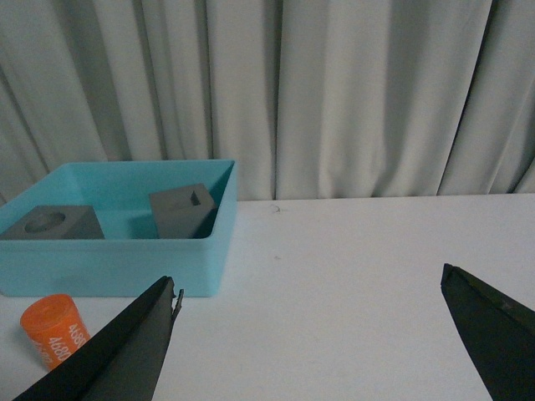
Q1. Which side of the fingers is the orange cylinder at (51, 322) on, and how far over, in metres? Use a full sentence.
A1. Measured sideways from the fingers, the position of the orange cylinder at (51, 322) is 0.218m to the left.

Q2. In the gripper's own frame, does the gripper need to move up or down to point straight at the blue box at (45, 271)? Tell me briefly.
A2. Move the gripper down.

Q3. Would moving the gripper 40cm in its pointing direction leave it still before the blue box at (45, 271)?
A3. No

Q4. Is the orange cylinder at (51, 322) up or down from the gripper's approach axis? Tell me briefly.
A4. Shift down.

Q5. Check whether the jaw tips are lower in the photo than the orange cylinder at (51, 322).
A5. No.

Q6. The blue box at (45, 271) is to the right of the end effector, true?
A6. No

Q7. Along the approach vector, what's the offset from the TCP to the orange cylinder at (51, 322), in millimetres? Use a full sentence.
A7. Moving straight along its axis, the tool tip reaches the level of the orange cylinder at (51, 322) after 143mm.

